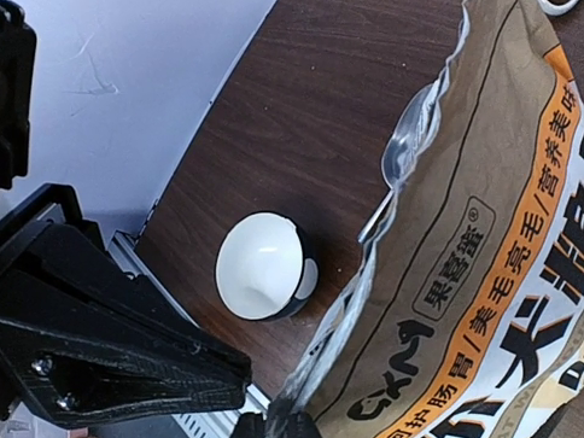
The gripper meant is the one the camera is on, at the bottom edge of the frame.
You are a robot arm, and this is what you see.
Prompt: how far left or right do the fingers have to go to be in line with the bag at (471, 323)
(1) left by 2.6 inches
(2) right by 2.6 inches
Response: 2

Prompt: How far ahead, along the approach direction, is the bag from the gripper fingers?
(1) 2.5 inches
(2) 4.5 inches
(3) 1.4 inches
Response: 3

